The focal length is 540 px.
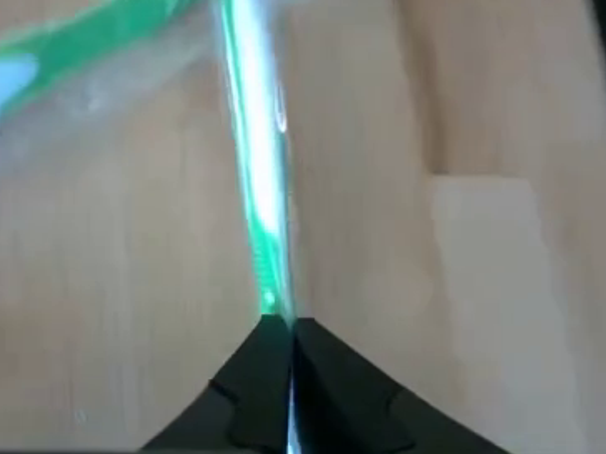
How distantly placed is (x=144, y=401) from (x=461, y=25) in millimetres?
154

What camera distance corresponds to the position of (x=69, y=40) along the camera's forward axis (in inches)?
4.77

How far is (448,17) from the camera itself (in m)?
0.185

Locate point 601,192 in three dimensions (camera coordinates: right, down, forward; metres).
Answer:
(0.102, -0.012, 0.199)

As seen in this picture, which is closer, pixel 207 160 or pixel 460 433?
pixel 460 433

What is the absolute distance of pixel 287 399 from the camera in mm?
73

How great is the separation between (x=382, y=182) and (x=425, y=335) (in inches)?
1.72

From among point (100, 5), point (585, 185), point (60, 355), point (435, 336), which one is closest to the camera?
point (60, 355)

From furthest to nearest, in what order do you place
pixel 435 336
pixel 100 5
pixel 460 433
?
1. pixel 435 336
2. pixel 100 5
3. pixel 460 433

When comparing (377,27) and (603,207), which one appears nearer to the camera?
(377,27)

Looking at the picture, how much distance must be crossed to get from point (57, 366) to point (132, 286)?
0.023 m

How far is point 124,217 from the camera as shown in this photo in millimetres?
118

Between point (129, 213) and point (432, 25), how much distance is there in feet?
0.384

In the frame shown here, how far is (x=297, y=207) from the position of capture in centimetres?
14.0

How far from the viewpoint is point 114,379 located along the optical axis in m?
0.109

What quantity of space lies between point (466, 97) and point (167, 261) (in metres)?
0.112

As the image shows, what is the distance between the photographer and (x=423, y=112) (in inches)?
6.66

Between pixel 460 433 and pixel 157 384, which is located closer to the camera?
pixel 460 433

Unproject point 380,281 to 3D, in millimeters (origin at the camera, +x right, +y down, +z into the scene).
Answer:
(20, 15, 147)

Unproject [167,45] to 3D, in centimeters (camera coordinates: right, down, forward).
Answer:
(-3.4, -4.5, 13.4)

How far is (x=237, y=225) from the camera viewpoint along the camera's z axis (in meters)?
0.131

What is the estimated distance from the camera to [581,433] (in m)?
0.169

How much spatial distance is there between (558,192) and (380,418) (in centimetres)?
14.7
